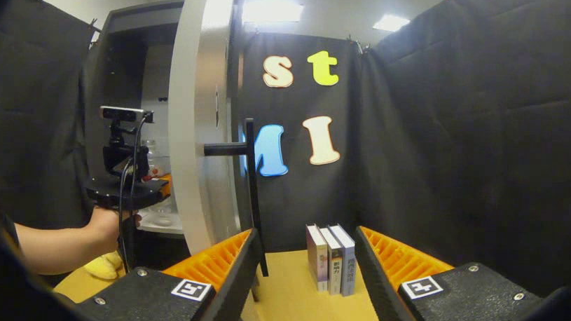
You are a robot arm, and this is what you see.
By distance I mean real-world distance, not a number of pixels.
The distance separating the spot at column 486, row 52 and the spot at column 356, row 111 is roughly 0.827 m.
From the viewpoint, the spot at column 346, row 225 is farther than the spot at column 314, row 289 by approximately 0.497 m.
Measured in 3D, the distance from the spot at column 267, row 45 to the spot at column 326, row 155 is 0.871 m.
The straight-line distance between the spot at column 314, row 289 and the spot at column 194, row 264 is 0.673 m.
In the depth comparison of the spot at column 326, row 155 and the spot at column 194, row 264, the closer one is the spot at column 194, row 264.
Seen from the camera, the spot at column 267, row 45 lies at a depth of 1.256 m.
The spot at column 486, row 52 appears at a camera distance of 0.475 m.
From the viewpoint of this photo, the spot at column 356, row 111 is 1.224 m away.
